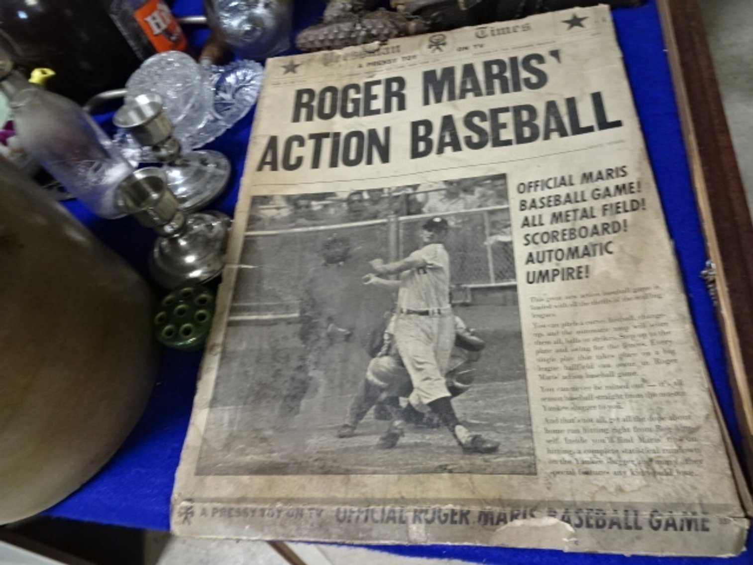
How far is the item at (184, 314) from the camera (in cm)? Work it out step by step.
Endpoints: (186, 286), (186, 350)
True size ~ 5.9 cm
Size in the image = 350 - 286 = 64 px
Focal length ~ 520 px
Distance = focal length * true size / size in the image = 520 * 5.9 / 64 = 47.9 cm
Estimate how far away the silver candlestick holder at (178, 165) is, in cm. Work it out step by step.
Endpoints: (135, 98), (216, 198)
True size ~ 13.1 cm
Size in the image = sqrt((216 - 135)**2 + (198 - 98)**2) = 129 px
Distance = focal length * true size / size in the image = 520 * 13.1 / 129 = 52.8 cm
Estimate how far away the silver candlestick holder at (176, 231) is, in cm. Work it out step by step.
Endpoints: (151, 167), (207, 281)
True size ~ 12.0 cm
Size in the image = sqrt((207 - 151)**2 + (281 - 167)**2) = 127 px
Distance = focal length * true size / size in the image = 520 * 12.0 / 127 = 49.1 cm
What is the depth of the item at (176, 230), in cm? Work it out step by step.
Endpoints: (148, 167), (205, 282)
True size ~ 12.1 cm
Size in the image = sqrt((205 - 148)**2 + (282 - 167)**2) = 128 px
Distance = focal length * true size / size in the image = 520 * 12.1 / 128 = 49.2 cm
